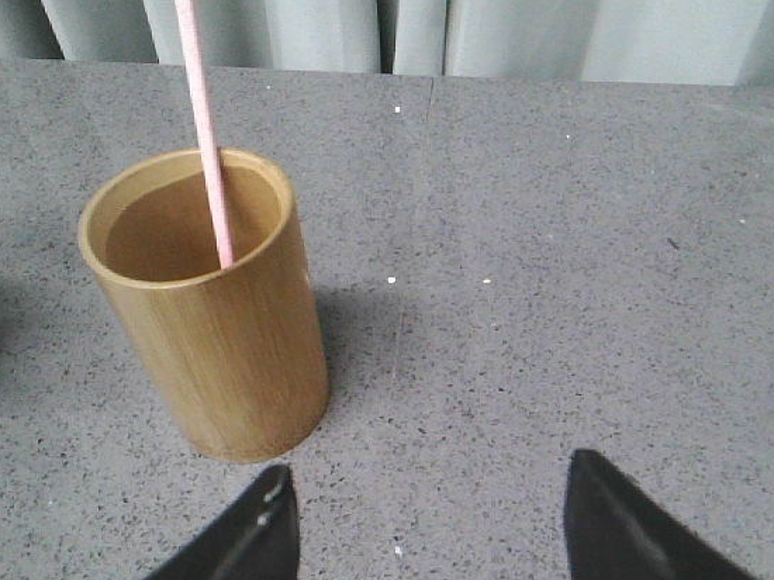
Does a 4 inches opening suffice to grasp the bamboo cylinder at pixel (213, 316) across its width? Return a boolean. True
What distance is the bamboo cylinder at pixel (213, 316) from the camera at? Roughly 10.0 inches.
Give the true size of the bamboo cylinder at pixel (213, 316) along its longest axis. Roughly 5.7 inches.
